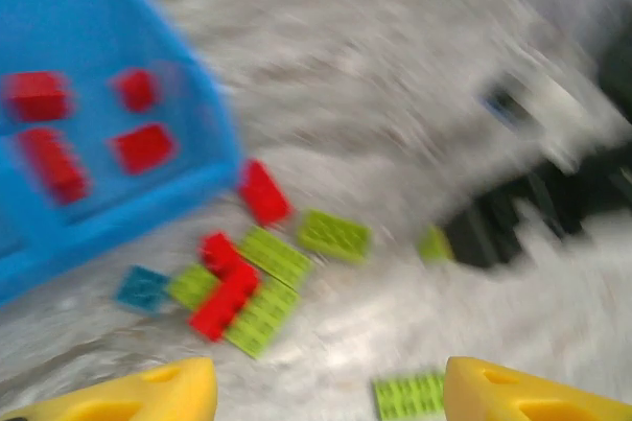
(1) To push the blue brick at (143, 287) toward the gripper, which side of it should your hand go on, left or right, as seen from the camera?
Solution: left
(2) If the image were flipped top to bottom before planning, on which side, left or right, would the blue brick at (143, 287) appear?
Solution: left
